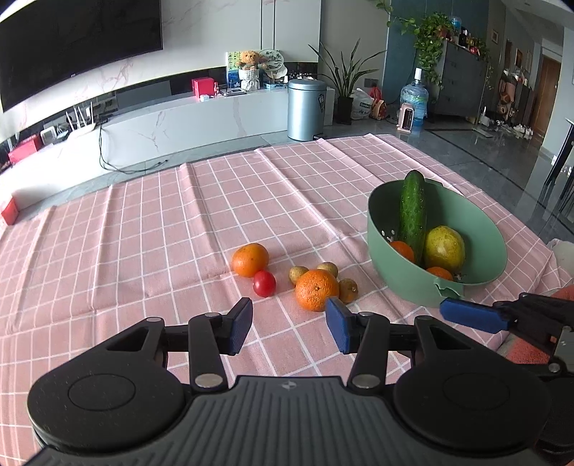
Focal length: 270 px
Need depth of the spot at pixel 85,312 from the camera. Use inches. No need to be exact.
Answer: 10
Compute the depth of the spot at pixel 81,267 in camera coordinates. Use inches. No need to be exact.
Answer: 12
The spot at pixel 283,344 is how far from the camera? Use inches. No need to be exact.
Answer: 10
